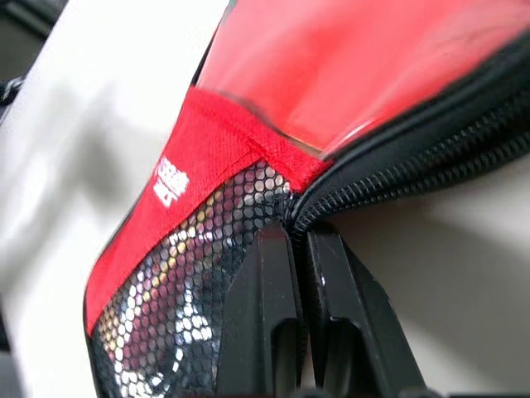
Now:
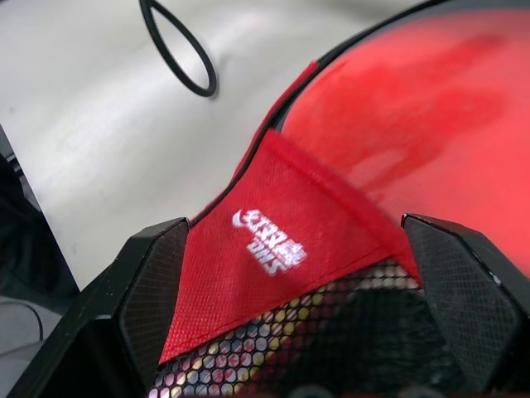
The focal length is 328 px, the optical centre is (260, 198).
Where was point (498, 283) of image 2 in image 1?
on the gripper
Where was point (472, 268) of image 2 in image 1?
on the gripper
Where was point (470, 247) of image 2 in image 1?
on the gripper
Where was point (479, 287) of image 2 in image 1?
on the gripper
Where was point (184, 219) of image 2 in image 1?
on the gripper
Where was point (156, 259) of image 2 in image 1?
on the gripper
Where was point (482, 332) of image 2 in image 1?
on the gripper
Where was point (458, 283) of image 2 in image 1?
on the gripper
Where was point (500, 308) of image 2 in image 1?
on the gripper
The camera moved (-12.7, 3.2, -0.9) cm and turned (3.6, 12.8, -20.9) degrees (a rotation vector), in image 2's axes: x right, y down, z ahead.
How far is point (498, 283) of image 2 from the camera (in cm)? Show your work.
Match in image 1: it moves with the camera, so can't triangulate
Depth by eye ~ 6.3 cm
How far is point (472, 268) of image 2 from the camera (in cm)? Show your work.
Match in image 1: it moves with the camera, so can't triangulate
Depth by eye ~ 7.0 cm
